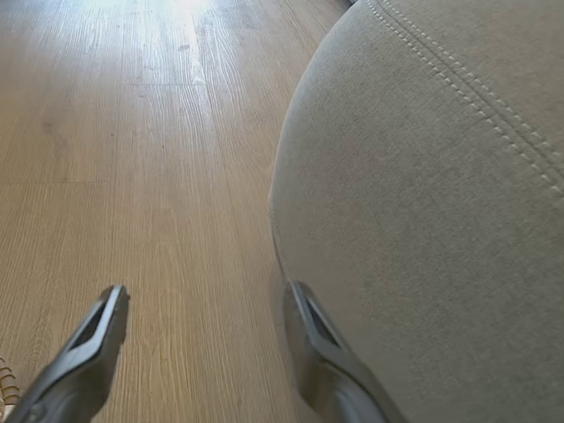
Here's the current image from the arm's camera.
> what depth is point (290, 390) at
The camera is 410 mm from point (290, 390).
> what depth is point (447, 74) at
The camera is 216 mm from point (447, 74).
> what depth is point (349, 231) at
The camera is 258 mm from point (349, 231).
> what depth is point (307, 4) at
The camera is 1184 mm from point (307, 4).
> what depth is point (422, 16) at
The camera is 248 mm from point (422, 16).
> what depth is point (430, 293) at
The camera is 196 mm from point (430, 293).
